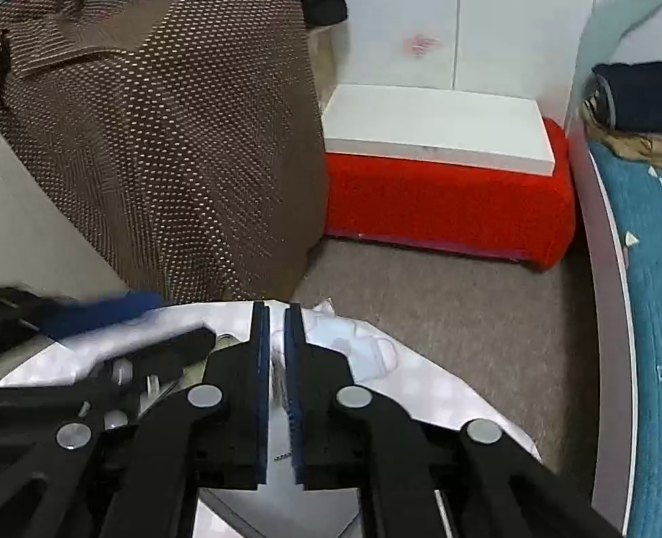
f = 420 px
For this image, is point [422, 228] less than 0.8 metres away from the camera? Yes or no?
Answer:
no
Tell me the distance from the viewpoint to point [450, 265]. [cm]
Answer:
122.3 centimetres
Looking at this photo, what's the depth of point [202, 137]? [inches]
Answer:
23.3 inches
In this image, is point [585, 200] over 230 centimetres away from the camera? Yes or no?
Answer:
no
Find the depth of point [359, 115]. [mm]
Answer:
1087 millimetres
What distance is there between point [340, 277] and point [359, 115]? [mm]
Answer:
464 millimetres
